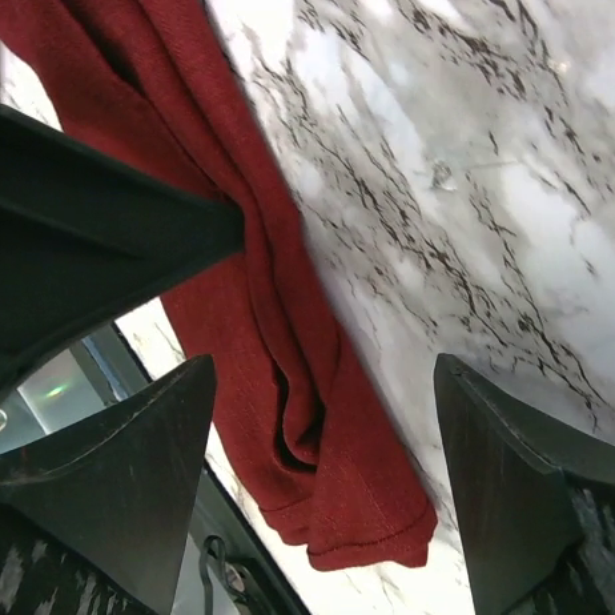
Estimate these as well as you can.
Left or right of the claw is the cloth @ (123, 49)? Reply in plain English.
The lateral correction needed for the cloth is to the left.
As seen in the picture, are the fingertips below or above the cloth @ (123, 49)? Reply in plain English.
In the picture, the fingertips are below the cloth @ (123, 49).
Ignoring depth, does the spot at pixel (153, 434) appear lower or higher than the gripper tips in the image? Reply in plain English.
In the image, the spot at pixel (153, 434) appears lower than the gripper tips.
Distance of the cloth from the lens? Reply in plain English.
Relative to the camera, the cloth sits at a depth of 16.4 centimeters.
